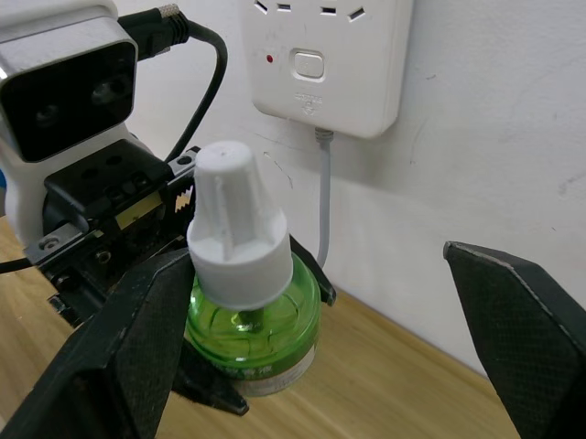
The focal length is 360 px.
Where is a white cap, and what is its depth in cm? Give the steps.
Pixel: (239, 244)
Endpoints: (221, 142), (250, 309)
Apparent size = √((250 - 221)² + (309 - 142)²) = 169 px
Actual size ≈ 4.4 cm
Depth = focal length · actual size / apparent size = 360 · 4.4 / 169 = 9.4 cm
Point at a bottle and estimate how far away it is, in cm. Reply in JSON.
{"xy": [255, 308], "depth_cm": 9.6}
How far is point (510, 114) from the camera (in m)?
0.19
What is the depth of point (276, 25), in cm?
19.1
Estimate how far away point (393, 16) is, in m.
0.16
